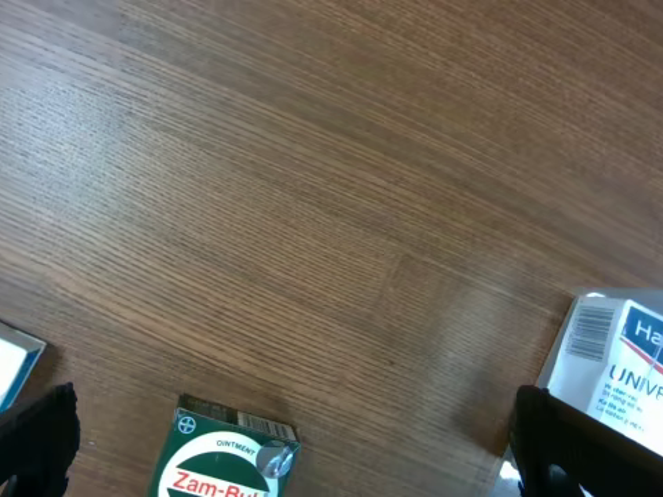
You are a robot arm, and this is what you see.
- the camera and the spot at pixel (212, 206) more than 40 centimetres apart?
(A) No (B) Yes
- (A) No
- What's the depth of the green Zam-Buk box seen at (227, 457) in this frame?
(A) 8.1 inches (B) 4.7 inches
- (A) 8.1 inches
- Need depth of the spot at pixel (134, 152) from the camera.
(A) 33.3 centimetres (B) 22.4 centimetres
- (B) 22.4 centimetres
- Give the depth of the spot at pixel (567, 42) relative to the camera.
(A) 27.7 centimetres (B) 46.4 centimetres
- (A) 27.7 centimetres
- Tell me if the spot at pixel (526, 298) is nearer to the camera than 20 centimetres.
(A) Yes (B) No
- (B) No
